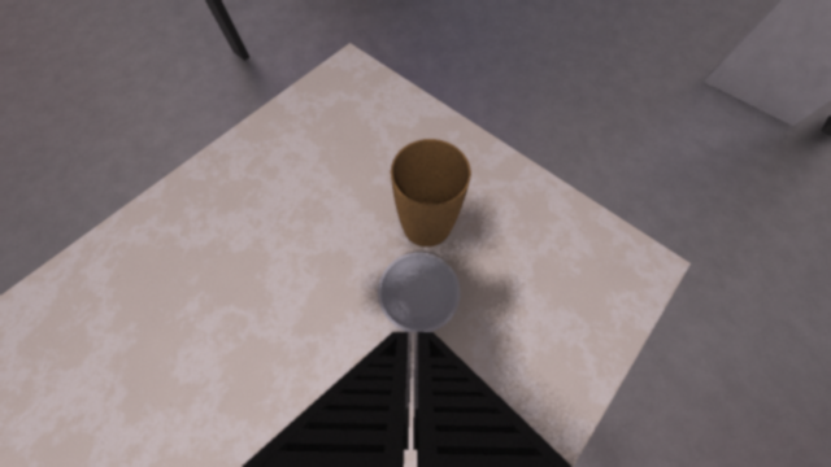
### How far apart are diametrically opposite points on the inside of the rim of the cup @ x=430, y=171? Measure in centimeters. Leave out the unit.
6.7

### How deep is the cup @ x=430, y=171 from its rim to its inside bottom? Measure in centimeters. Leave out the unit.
10.5

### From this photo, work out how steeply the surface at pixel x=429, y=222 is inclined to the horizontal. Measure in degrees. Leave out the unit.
88

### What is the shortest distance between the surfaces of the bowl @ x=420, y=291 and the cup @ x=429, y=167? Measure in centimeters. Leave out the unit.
1.5

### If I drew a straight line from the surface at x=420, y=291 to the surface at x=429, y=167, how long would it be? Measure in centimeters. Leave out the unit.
13.1

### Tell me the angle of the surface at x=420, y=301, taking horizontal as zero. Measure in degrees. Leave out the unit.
0

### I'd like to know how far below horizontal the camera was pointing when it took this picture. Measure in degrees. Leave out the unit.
66

